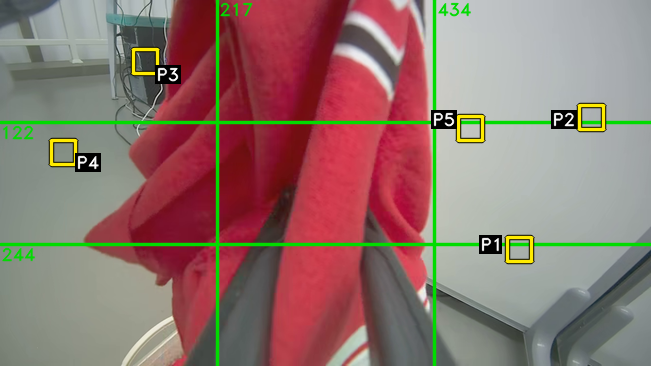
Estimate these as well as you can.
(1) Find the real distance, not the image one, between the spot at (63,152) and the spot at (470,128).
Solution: Around 1482 mm, point to point.
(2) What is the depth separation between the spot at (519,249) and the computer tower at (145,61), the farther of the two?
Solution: Looks like 778 mm.
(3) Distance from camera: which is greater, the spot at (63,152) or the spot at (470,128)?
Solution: The spot at (63,152) sits farther back.
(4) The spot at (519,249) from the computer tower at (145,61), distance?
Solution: It's about 1761 mm.
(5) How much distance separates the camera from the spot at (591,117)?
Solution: The spot at (591,117) sits about 383 mm away.
